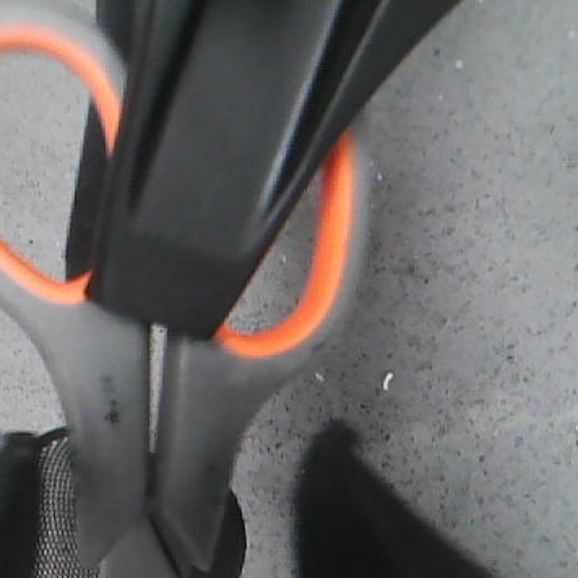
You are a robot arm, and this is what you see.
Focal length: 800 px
**Question:** What advance is still needed to bring the fingertips level with the scissors? In mm, please. A rough figure will do. Digits only.
**Answer:** 5

**Question:** What is the two-direction offset between the gripper axis and the scissors? In mm, please. A rough figure will do.
**Answer:** 3 left, 7 down

